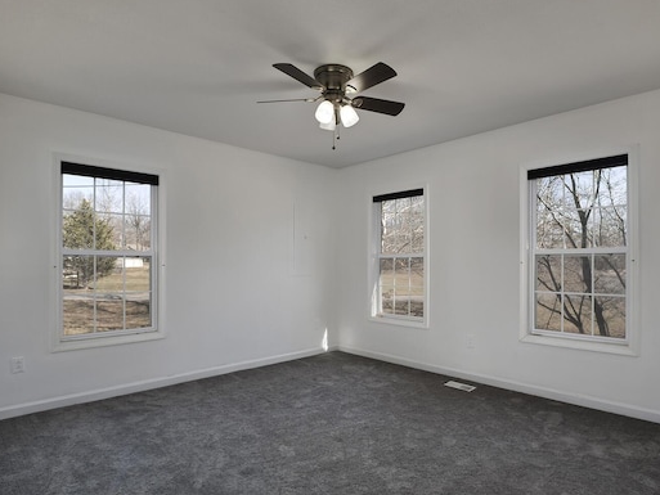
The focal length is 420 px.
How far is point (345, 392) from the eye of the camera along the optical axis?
386 centimetres

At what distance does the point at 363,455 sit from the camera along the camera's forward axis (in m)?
2.61

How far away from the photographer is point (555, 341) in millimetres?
3588

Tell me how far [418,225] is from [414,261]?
0.42 meters

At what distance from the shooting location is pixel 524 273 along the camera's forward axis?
381 centimetres

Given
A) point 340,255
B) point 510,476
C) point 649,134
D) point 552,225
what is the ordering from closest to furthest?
point 510,476
point 649,134
point 552,225
point 340,255

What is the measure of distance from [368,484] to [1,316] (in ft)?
9.88

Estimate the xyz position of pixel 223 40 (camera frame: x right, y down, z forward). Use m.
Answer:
(-0.62, -1.21, 2.53)

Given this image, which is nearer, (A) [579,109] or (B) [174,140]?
(A) [579,109]

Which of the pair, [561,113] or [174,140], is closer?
[561,113]

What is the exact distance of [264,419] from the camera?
10.6 feet

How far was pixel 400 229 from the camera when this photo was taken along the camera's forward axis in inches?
199

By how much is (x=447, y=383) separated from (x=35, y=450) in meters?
3.29

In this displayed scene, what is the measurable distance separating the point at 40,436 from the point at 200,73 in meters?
2.72

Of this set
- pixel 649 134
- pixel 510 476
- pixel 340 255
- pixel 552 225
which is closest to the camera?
pixel 510 476

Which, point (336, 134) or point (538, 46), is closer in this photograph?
point (538, 46)

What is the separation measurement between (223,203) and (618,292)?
3845 mm

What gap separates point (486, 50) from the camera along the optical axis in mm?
2576

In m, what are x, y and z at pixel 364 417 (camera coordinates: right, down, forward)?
(0.27, 1.33, 3.24)

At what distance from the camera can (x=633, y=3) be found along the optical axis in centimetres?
207

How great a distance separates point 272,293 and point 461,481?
3.18 meters

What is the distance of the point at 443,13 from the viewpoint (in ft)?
7.27

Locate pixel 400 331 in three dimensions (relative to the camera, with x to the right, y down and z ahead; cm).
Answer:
(83, 98, 487)
